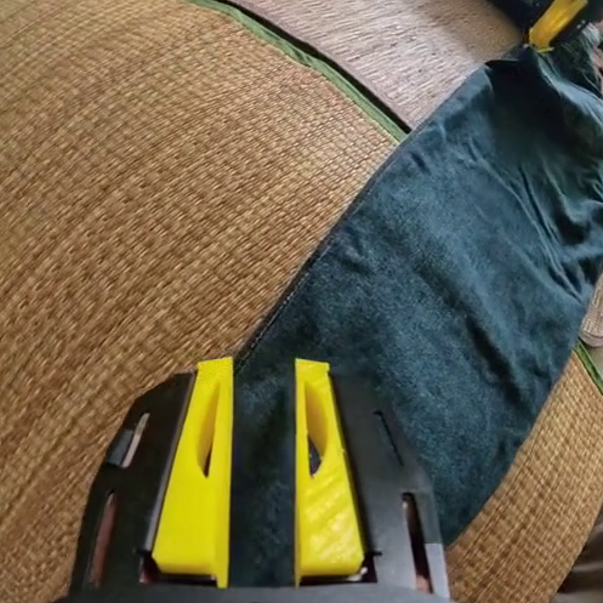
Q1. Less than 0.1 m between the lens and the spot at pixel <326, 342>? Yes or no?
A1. no

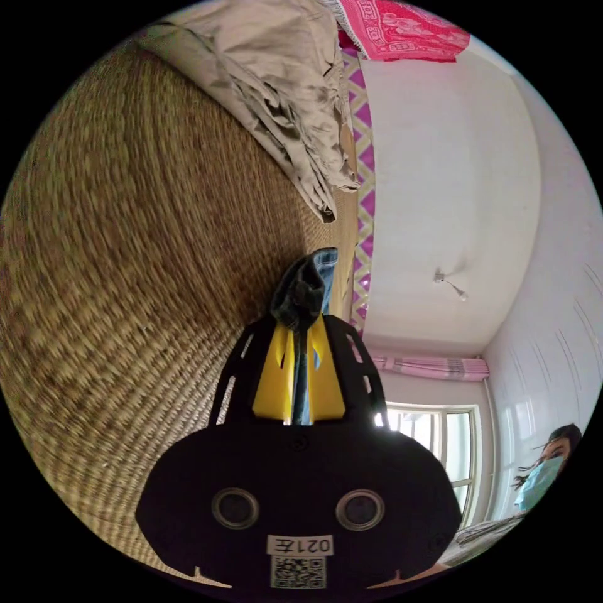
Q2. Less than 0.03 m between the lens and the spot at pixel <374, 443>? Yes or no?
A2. no

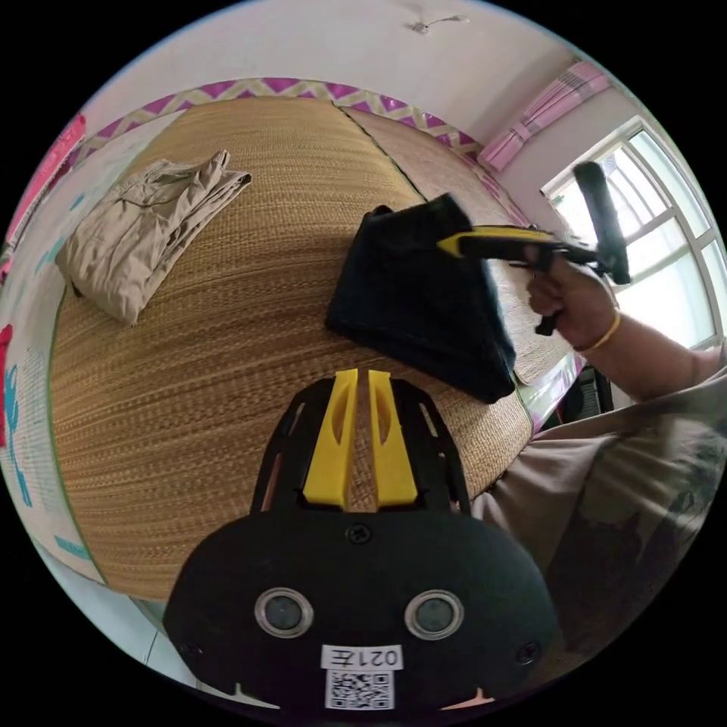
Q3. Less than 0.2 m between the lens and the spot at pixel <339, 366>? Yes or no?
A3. no

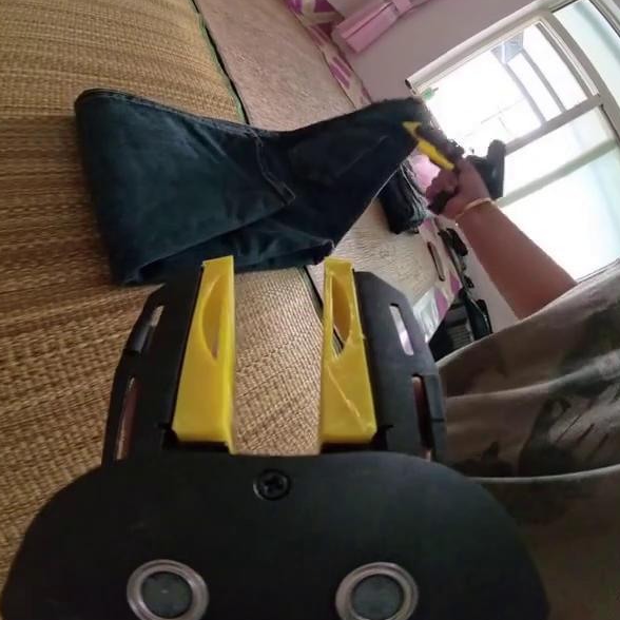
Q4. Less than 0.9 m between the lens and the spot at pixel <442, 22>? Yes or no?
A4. no

